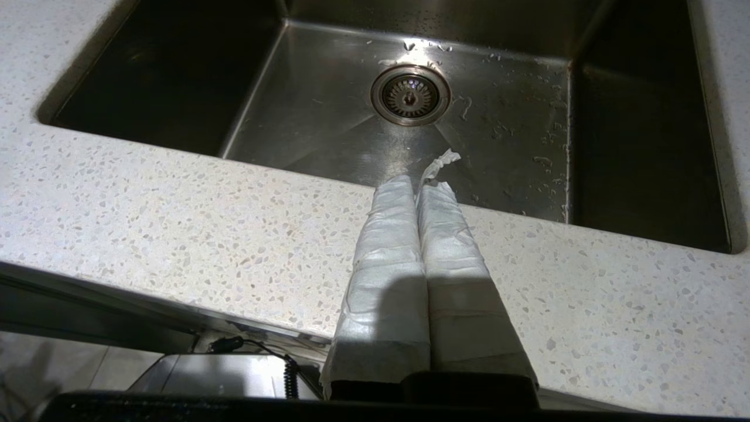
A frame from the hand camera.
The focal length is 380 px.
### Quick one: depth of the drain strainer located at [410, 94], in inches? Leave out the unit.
21.9

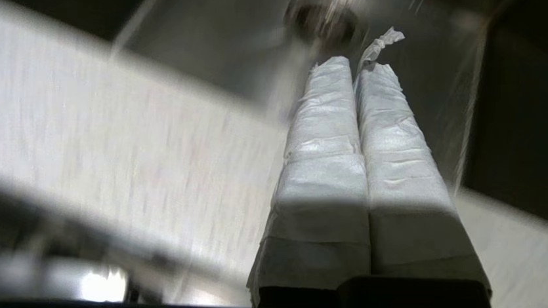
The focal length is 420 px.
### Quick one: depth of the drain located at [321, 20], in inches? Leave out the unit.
23.8

